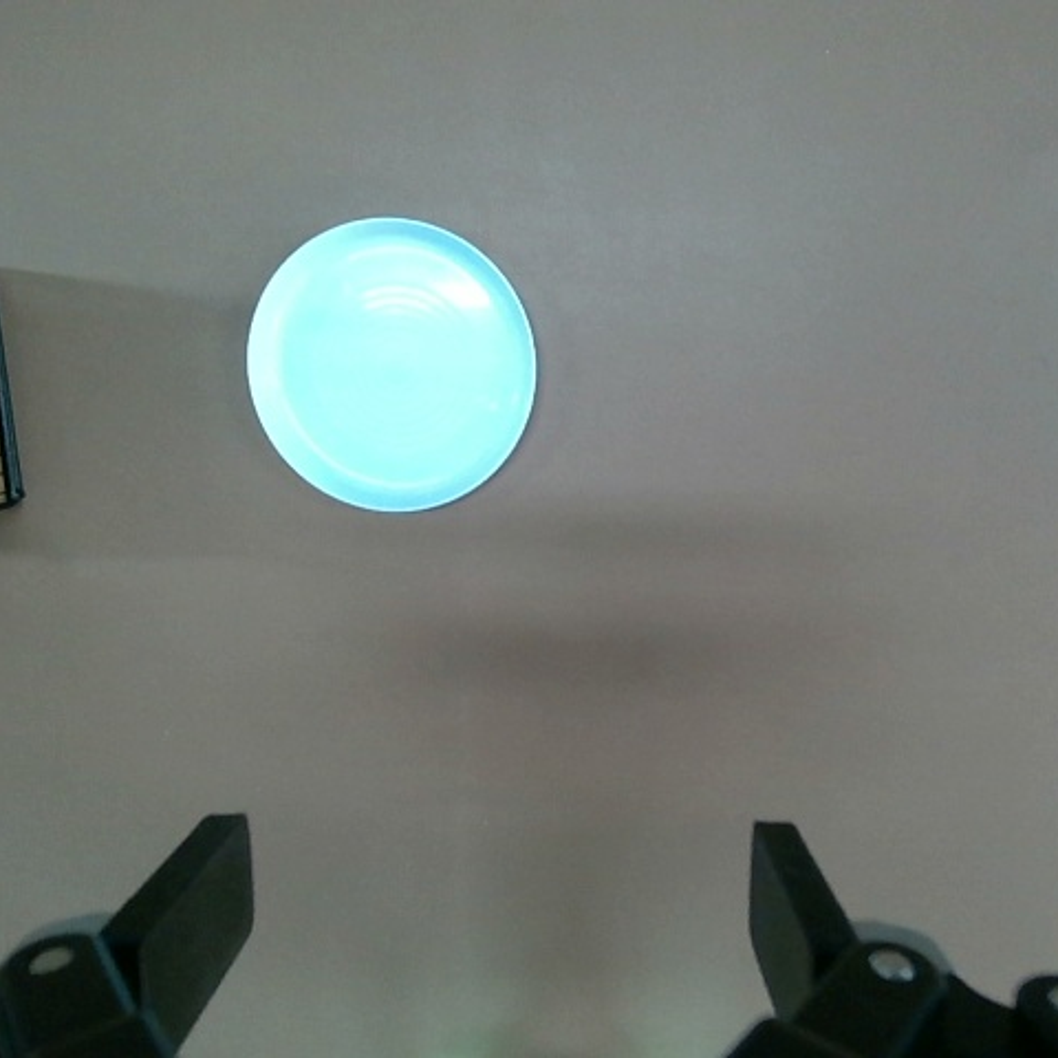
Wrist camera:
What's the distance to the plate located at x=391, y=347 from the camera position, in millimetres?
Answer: Around 559 millimetres.
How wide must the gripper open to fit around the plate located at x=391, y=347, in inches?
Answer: Around 7.4 inches.
